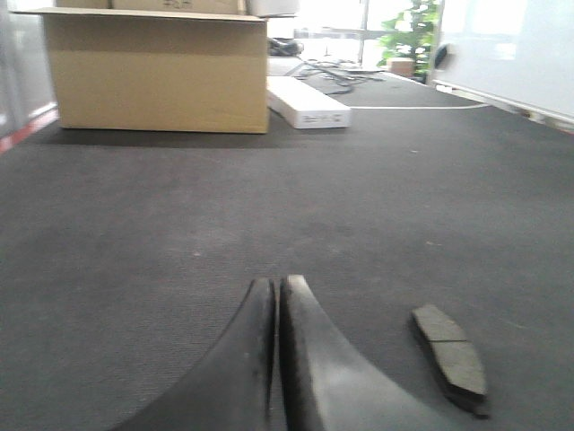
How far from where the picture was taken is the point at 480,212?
0.635 m

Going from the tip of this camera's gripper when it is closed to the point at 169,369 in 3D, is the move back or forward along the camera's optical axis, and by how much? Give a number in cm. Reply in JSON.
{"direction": "forward", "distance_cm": 21.6}

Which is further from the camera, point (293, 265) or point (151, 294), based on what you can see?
point (293, 265)

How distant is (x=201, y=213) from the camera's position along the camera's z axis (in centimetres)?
60.0

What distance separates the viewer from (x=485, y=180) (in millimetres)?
760

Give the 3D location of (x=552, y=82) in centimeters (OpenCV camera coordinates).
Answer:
(75.4, -31.2, 121.5)

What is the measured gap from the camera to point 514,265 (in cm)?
50.0

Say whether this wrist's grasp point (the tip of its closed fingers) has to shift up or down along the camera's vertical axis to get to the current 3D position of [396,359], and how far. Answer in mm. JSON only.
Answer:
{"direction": "down", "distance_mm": 99}

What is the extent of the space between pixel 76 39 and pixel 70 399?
789 millimetres

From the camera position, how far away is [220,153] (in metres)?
0.863

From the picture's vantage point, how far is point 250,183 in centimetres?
71.2

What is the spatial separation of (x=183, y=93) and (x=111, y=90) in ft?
0.488

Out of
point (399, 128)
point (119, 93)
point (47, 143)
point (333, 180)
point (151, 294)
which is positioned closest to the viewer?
point (151, 294)

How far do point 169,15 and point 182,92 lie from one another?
0.587ft

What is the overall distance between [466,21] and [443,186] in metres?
1.191

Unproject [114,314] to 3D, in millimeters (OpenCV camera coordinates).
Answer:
(-142, 104, 393)

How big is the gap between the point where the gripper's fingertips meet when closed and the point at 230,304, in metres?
0.302

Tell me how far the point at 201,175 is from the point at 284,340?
65.3 cm

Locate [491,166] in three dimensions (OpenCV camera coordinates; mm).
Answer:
(405, -57, 841)

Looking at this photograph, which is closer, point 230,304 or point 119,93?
point 230,304

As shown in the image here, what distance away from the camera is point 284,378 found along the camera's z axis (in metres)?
0.108

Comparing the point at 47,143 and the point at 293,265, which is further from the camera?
the point at 47,143

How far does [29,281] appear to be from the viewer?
438 millimetres

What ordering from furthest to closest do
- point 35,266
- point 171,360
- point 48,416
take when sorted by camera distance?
point 35,266 > point 171,360 > point 48,416

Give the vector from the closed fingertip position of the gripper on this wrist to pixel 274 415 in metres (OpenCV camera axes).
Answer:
(-0.001, 0.118, 0.181)

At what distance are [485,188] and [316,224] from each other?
1.085 feet

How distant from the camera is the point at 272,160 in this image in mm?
831
